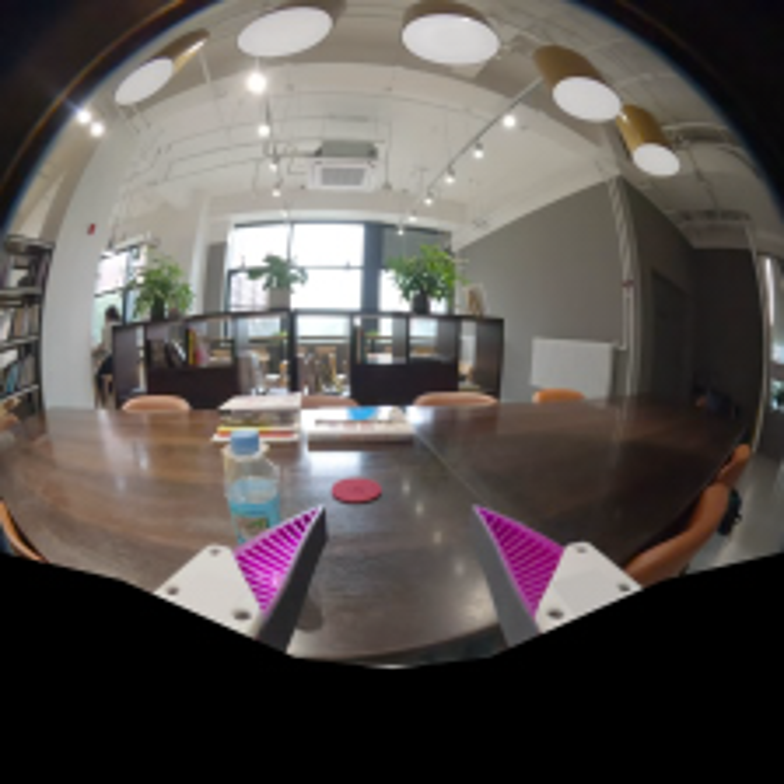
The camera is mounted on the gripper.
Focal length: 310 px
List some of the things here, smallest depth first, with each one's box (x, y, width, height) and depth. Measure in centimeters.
clear plastic water bottle: [224, 430, 56, 112], 27.7 cm
red round coaster: [332, 480, 50, 24], 51.3 cm
book: [304, 406, 109, 35], 86.5 cm
orange chair: [122, 396, 70, 17], 99.0 cm
green potted plant: [126, 256, 70, 66], 156.7 cm
green potted plant: [245, 256, 63, 52], 193.0 cm
green potted plant: [385, 245, 84, 70], 204.6 cm
white air conditioner: [308, 140, 70, 52], 297.5 cm
white board: [532, 336, 84, 63], 308.8 cm

